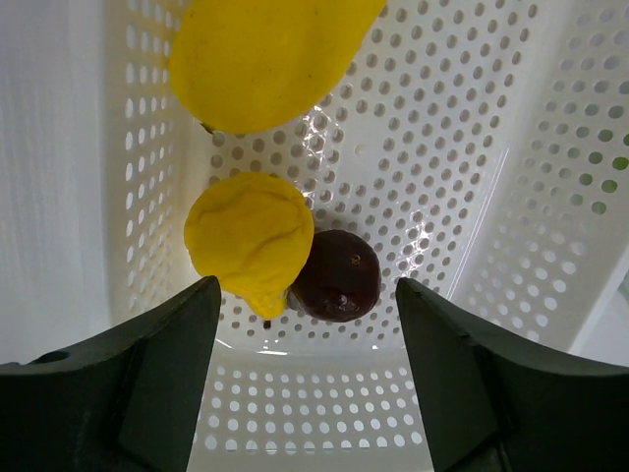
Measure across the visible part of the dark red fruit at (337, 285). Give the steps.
Physical size: about 4.9 cm
Endpoints: (322, 319), (359, 238)
Size in pixels = sqrt((359 - 322)^2 + (319 - 238)^2) = 89 px
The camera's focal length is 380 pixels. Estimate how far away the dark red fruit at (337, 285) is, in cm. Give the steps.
Depth = focal length * physical size / size in pixels = 380 * 4.9 / 89 = 20.9 cm
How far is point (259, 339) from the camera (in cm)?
26.2
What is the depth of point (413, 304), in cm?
13.0
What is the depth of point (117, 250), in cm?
14.2
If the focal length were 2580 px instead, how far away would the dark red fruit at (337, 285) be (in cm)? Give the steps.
Depth = focal length * physical size / size in pixels = 2580 * 4.9 / 89 = 142.0 cm
